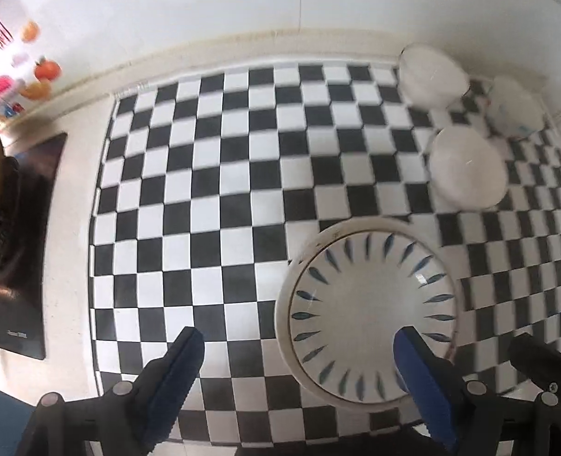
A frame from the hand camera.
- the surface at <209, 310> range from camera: 31.8 cm
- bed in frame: no
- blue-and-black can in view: no
